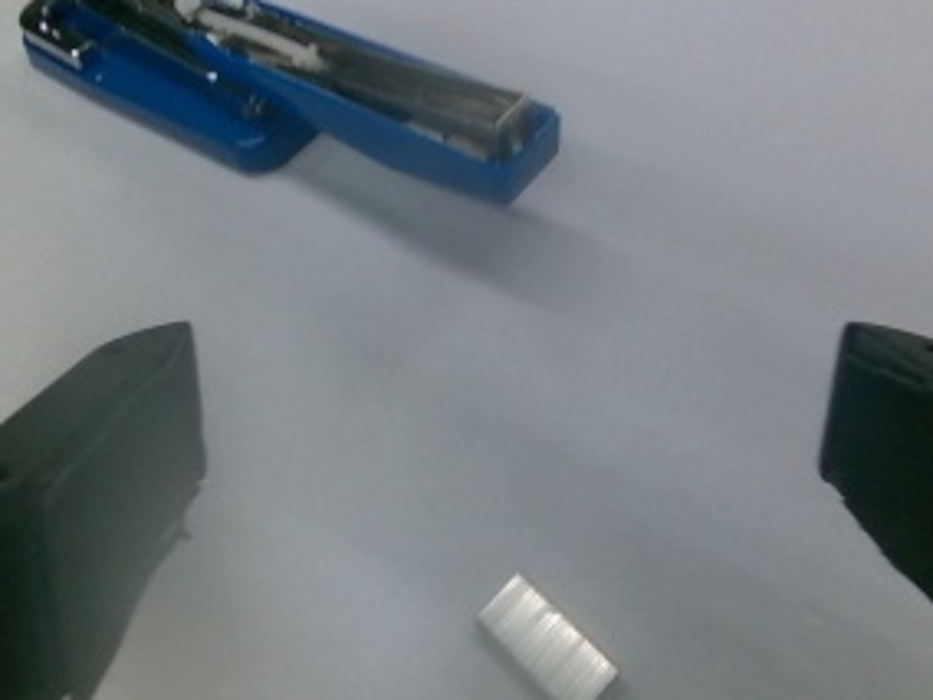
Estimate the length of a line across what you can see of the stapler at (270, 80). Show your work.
Physical size: about 4.7 cm
Edge pixels: (237, 168), (296, 15)
Size in pixels = sqrt((296 - 237)^2 + (168 - 15)^2) = 164 px
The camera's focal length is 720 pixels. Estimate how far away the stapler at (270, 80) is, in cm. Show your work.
Distance = focal length * physical size / size in pixels = 720 * 4.7 / 164 = 20.6 cm
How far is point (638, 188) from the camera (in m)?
0.194
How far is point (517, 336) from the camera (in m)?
0.173
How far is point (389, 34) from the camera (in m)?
0.248
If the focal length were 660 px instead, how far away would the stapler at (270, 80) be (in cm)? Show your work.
Distance = focal length * physical size / size in pixels = 660 * 4.7 / 164 = 18.9 cm
